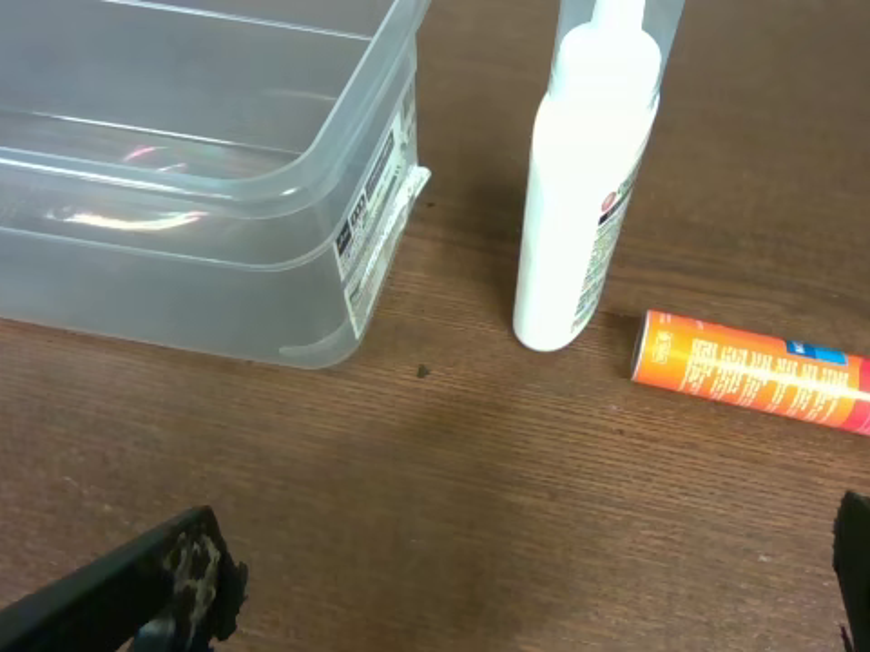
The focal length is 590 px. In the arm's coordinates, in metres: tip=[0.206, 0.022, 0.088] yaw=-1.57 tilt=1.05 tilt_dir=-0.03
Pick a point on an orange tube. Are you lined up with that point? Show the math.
Orange tube: pixel (838, 393)
Where the gripper would land if lowered vertically: (487, 631)
Offset right in the image ≈ 0.116 m
Offset up in the image ≈ 0.071 m
Image right, in the arm's axes = (cos(yaw), sin(yaw)) = (cos(-1.57), sin(-1.57)) = (0.001, -1.000)
Image up, in the arm's axes = (-sin(yaw), cos(yaw)) = (1.000, 0.001)
Move = offset right × image right + offset up × image up = 0.116 × (0.001, -1.000) + 0.071 × (1.000, 0.001) = (0.071, -0.116) m
New position = tip + move = (0.206, 0.022) + (0.071, -0.116) = (0.277, -0.094) m
Distance to move = √(0.071² + (-0.116)²) = 0.136 m
Lined up (within 0.02 m)? 0.136 ≥ 0.02, so no
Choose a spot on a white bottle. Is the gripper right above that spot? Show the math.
White bottle: pixel (586, 182)
Where the gripper would land if lowered vertically: (487, 631)
Offset right in the image ≈ 0.021 m
Offset up in the image ≈ 0.098 m
Image right, in the arm's axes = (cos(yaw), sin(yaw)) = (cos(-1.57), sin(-1.57)) = (0.001, -1.000)
Image up, in the arm's axes = (-sin(yaw), cos(yaw)) = (1.000, 0.001)
Move = offset right × image right + offset up × image up = 0.021 × (0.001, -1.000) + 0.098 × (1.000, 0.001) = (0.098, -0.021) m
New position = tip + move = (0.206, 0.022) + (0.098, -0.021) = (0.304, 0.001) m
Distance to move = √(0.098² + (-0.021)²) = 0.100 m
Lined up (within 0.02 m)? 0.100 ≥ 0.02, so no
